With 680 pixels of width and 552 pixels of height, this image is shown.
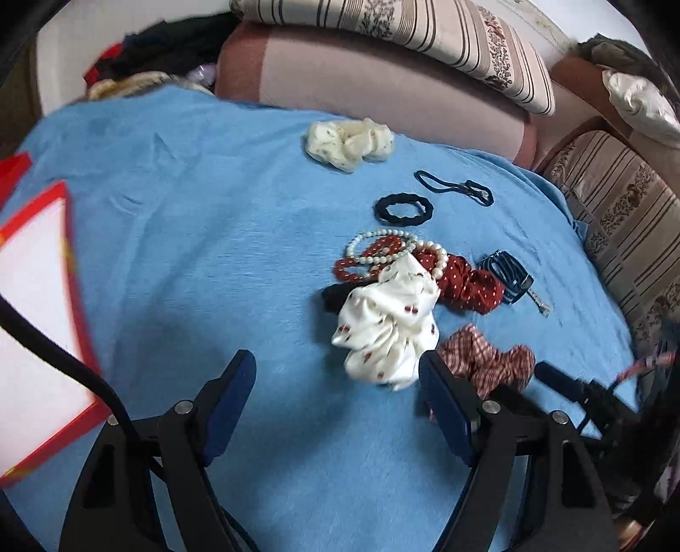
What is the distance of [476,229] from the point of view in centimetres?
29.9

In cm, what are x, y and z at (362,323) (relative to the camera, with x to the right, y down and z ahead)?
(1.3, 2.1, 14.3)

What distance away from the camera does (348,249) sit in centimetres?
22.3

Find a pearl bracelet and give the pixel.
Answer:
(382, 237)

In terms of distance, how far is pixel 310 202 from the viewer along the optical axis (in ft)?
0.802

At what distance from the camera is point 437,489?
0.425ft

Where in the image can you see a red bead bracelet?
[361, 267]

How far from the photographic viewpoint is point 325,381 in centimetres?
15.8

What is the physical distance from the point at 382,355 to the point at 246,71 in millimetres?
520

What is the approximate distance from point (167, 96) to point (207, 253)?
38.2cm

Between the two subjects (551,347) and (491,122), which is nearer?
(551,347)

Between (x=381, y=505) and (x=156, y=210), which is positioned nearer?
(x=381, y=505)

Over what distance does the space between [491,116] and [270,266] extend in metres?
0.594

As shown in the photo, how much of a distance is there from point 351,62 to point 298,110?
141 millimetres

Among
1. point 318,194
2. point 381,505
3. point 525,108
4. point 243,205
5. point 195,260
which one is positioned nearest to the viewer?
point 381,505

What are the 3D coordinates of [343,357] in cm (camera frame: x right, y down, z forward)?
(0.3, 4.9, 17.1)

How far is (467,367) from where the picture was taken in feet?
0.538

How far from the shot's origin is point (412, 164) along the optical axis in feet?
1.143

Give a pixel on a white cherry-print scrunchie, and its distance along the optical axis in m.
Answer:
(391, 327), 0.148 m

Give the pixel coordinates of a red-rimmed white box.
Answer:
(38, 306)

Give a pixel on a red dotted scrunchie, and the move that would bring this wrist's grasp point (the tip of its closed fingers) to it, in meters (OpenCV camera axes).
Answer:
(467, 284), offset (0.108, -0.035, 0.069)

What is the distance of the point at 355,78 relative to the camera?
1.230ft

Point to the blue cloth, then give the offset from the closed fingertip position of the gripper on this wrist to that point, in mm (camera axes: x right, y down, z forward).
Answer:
[191, 221], offset (-127, -90, 65)
